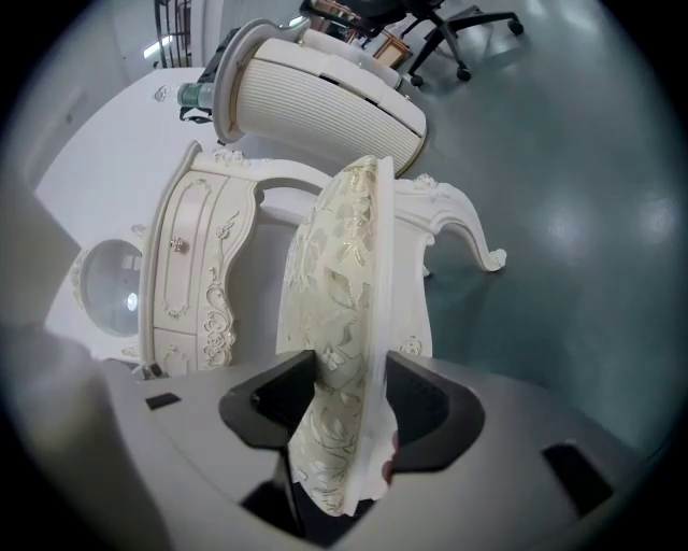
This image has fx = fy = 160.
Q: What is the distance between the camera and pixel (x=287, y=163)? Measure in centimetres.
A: approx. 38.3 cm
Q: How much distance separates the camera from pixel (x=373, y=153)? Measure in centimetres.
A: approx. 55.1 cm
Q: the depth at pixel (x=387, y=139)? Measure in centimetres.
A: approx. 50.1 cm
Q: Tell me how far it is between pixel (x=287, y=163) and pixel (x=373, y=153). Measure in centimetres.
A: approx. 35.6 cm
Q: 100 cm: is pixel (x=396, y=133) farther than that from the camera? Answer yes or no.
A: no
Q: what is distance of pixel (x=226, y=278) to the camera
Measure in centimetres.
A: approx. 32.3 cm
